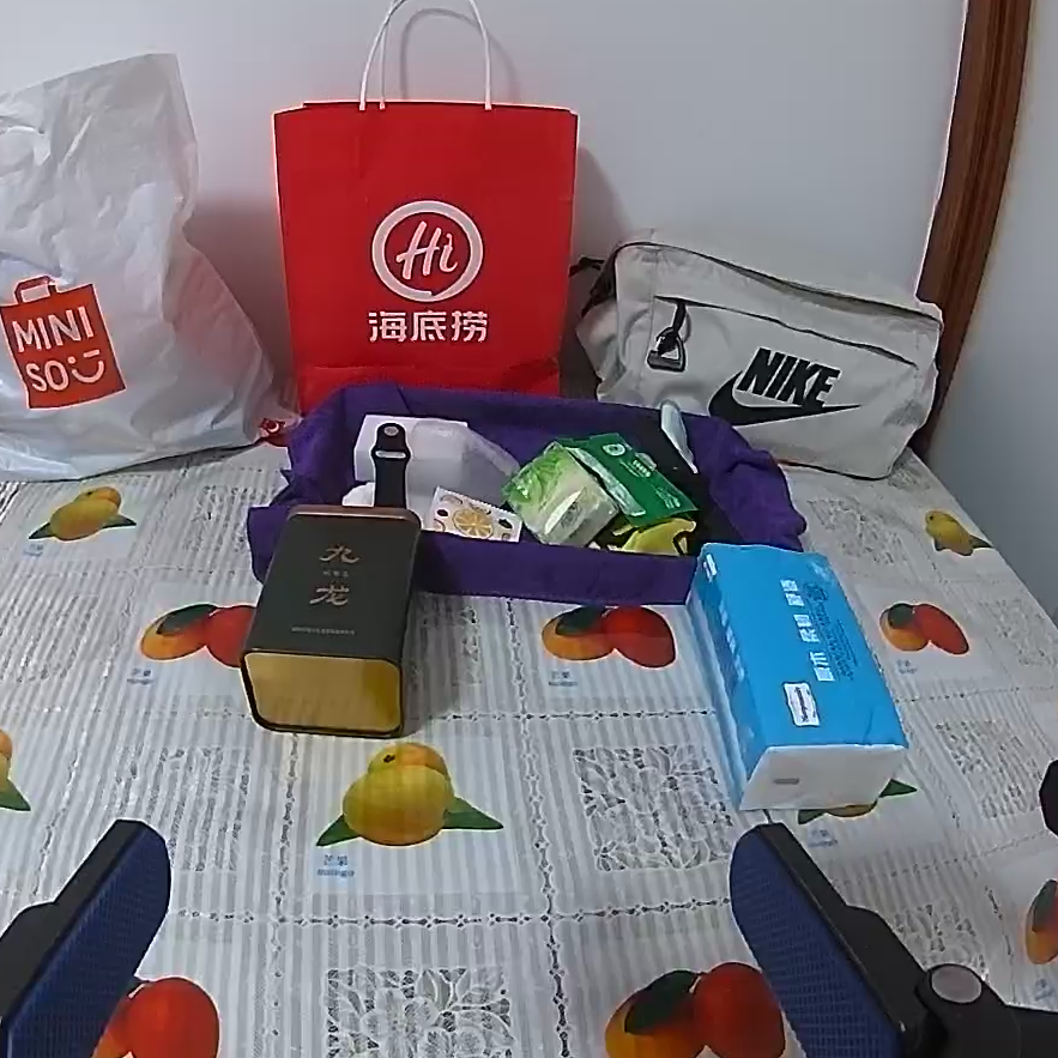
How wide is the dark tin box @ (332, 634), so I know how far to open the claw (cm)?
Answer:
7.7 centimetres
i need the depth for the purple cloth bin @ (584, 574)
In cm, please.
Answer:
45.5 centimetres
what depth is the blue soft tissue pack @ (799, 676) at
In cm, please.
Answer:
34.7 centimetres
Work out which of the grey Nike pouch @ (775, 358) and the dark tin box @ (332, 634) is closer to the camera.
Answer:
the dark tin box
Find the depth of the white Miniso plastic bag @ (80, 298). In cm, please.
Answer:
42.5 centimetres
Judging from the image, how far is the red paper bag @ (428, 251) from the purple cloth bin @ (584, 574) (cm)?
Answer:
28.5 centimetres
